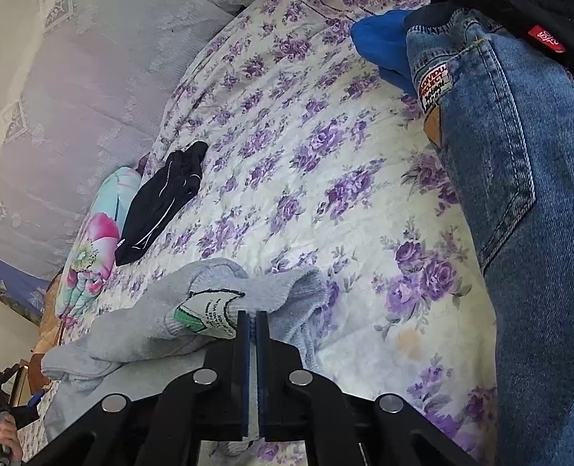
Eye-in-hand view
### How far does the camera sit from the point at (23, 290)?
It's roughly 123.8 cm from the lens.

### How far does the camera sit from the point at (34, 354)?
It's roughly 70.1 cm from the lens.

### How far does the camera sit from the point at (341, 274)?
It's roughly 18.5 cm from the lens.

